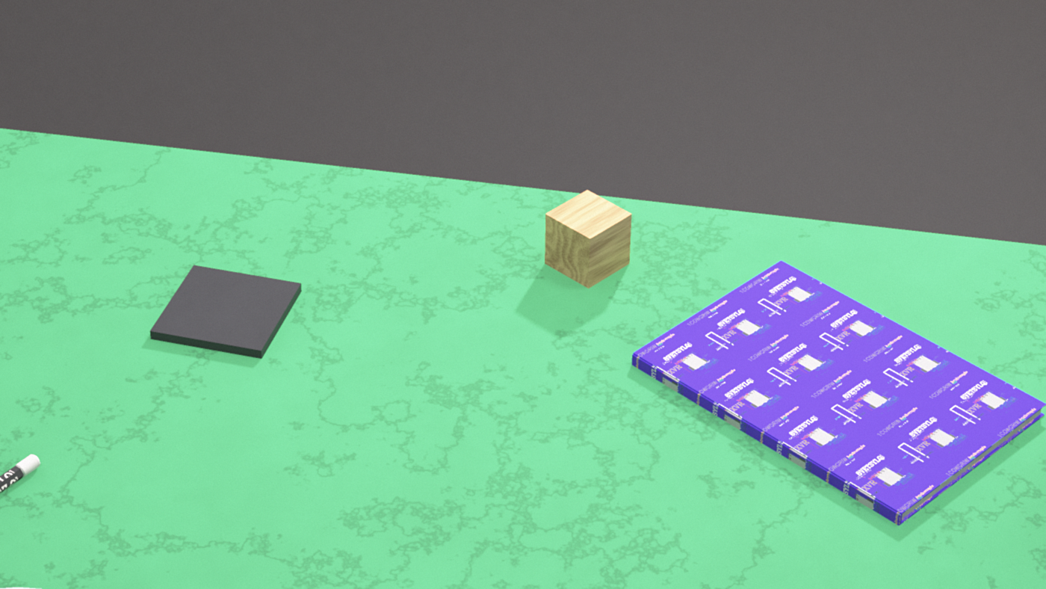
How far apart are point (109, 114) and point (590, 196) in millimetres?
1495

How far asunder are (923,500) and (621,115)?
1615 millimetres

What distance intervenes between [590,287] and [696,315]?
80 millimetres

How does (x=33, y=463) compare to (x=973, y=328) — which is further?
(x=973, y=328)

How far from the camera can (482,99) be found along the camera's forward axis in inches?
117.59

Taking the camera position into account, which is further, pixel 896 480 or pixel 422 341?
pixel 422 341

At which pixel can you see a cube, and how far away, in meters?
[587, 238], 1.537 meters

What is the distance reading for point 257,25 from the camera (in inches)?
123.34

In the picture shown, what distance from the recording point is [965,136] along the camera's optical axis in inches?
115.24

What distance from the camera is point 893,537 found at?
1.364m

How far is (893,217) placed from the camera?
9.124ft

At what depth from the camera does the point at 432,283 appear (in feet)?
5.123

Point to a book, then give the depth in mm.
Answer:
(840, 389), 1459 mm

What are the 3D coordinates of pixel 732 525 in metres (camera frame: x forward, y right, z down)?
(1.372, 0.122, 0.134)

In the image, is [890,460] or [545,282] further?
[545,282]

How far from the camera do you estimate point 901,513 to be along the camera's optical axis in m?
1.368

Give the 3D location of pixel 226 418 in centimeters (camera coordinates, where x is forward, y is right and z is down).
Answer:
(144.6, -18.2, 7.6)

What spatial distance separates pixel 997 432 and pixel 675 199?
1.398 m

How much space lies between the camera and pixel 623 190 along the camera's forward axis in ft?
9.263
